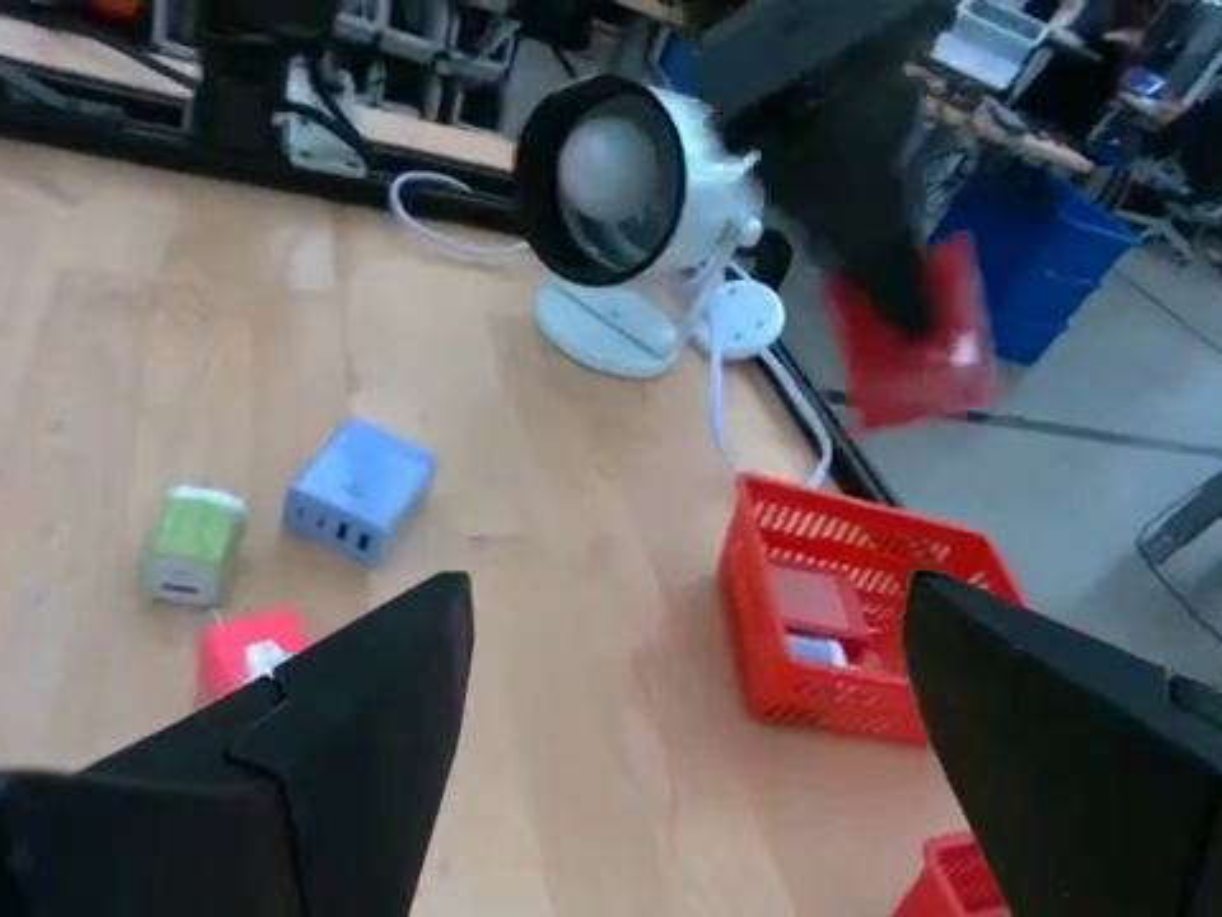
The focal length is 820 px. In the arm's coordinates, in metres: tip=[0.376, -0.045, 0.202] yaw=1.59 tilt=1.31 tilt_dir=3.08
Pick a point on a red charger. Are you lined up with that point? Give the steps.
Red charger: pixel (248, 645)
Spot straight below the gripper: below the picture
Error right in the picture ~ -0.081 m
Error up in the picture ~ 0.099 m
Picture right, in the arm's axes = (cos(yaw), sin(yaw)) = (cos(1.59), sin(1.59)) = (-0.019, 1.000)
Picture up, in the arm's axes = (-sin(yaw), cos(yaw)) = (-1.000, -0.019)
Move = error right * picture right + error up * picture up = -0.081 * (-0.019, 1.000) + 0.099 * (-1.000, -0.019) = (-0.097, -0.083) m
Goal = tip + move = (0.376, -0.045) + (-0.097, -0.083) = (0.279, -0.128) m
Length of the move = sqrt((-0.097)**2 + (-0.083)**2) = 0.128 m
Lined up (within 0.02 m)? 0.128 >= 0.02, so no
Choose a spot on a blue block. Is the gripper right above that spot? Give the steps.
Blue block: pixel (360, 487)
Spot straight below the gripper: below the picture
Error right in the picture ~ -0.067 m
Error up in the picture ~ 0.188 m
Picture right, in the arm's axes = (cos(yaw), sin(yaw)) = (cos(1.59), sin(1.59)) = (-0.019, 1.000)
Picture up, in the arm's axes = (-sin(yaw), cos(yaw)) = (-1.000, -0.019)
Move = error right * picture right + error up * picture up = -0.067 * (-0.019, 1.000) + 0.188 * (-1.000, -0.019) = (-0.187, -0.071) m
Goal = tip + move = (0.376, -0.045) + (-0.187, -0.071) = (0.189, -0.116) m
Length of the move = sqrt((-0.187)**2 + (-0.071)**2) = 0.200 m
Lined up (within 0.02 m)? 0.200 >= 0.02, so no
